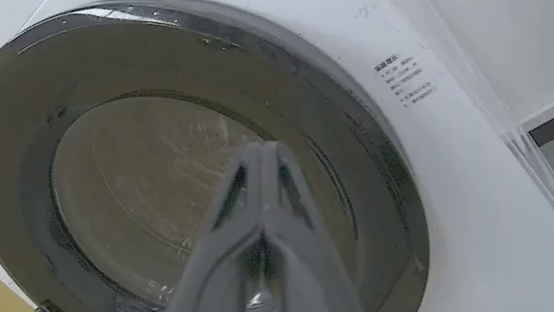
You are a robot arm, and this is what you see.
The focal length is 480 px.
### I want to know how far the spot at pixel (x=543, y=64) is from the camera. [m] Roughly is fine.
0.86 m or so.

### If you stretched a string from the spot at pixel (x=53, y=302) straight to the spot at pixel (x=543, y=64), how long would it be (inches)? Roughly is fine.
That's roughly 34 in.

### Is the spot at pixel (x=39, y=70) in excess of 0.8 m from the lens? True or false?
false

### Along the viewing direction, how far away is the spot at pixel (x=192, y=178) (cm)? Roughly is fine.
53 cm or so.

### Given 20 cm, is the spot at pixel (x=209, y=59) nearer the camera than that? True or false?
false

